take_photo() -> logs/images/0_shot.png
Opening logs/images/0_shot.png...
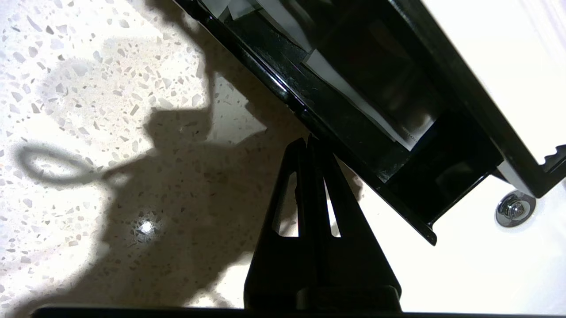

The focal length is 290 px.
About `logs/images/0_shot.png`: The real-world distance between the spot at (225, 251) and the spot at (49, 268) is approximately 10.0 centimetres.
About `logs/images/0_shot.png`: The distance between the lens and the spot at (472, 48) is 8.7 centimetres.
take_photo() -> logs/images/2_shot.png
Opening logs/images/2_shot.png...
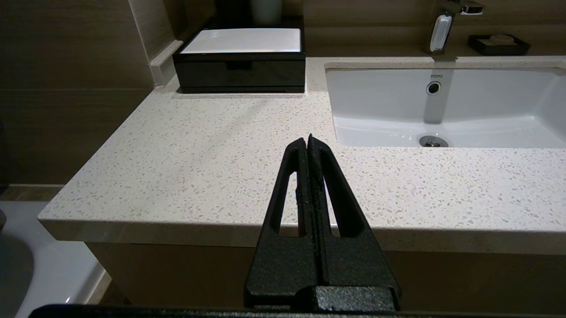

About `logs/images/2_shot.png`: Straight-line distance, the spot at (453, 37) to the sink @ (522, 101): 20.7 centimetres.
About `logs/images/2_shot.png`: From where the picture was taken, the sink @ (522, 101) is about 61.0 centimetres away.
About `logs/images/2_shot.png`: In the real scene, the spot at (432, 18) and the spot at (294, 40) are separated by 32.5 centimetres, point to point.
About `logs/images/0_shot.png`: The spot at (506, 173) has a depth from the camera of 10.8 centimetres.
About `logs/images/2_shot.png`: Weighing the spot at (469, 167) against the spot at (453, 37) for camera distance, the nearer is the spot at (469, 167).
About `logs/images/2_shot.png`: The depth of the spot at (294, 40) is 50.9 centimetres.
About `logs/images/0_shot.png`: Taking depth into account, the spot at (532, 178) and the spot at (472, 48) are 5.3 centimetres apart.
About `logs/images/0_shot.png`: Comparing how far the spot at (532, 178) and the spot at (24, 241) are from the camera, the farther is the spot at (24, 241).
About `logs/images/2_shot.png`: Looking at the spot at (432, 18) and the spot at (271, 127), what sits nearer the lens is the spot at (271, 127).
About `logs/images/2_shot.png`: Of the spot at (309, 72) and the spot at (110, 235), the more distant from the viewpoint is the spot at (309, 72).
